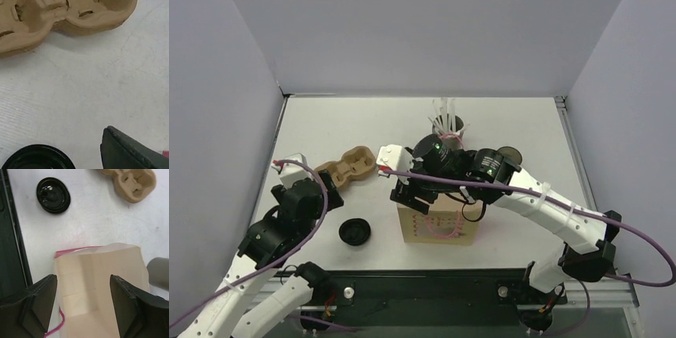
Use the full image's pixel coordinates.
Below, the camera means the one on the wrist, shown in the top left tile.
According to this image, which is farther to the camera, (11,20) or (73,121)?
(73,121)

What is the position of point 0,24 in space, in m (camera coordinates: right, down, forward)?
(-0.101, -0.073, 0.353)

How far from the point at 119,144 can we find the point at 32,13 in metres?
0.260

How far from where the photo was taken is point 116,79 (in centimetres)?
41.6

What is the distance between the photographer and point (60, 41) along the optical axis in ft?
1.312

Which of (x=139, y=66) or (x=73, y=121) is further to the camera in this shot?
(x=139, y=66)

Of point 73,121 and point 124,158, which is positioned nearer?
point 124,158

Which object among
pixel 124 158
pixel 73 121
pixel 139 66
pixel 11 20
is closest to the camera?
pixel 124 158

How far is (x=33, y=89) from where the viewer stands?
14.71 inches

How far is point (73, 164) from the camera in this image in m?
0.372

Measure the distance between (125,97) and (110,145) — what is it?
28.3 cm

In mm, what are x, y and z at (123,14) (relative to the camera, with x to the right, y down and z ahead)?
(44, -81, 365)

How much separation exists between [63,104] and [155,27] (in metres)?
0.179

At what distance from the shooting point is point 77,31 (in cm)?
35.2

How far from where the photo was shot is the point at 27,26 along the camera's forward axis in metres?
0.363

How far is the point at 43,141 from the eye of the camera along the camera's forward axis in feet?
1.195

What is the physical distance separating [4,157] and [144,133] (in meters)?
0.187

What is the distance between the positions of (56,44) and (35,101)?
0.265ft

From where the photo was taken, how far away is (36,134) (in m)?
0.363

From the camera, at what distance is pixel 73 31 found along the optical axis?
0.355 meters

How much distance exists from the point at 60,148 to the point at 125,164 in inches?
10.43

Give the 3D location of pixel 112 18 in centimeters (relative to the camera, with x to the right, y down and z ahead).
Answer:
(3.1, -7.5, 35.8)

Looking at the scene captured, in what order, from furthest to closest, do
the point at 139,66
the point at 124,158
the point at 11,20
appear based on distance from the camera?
the point at 139,66, the point at 11,20, the point at 124,158
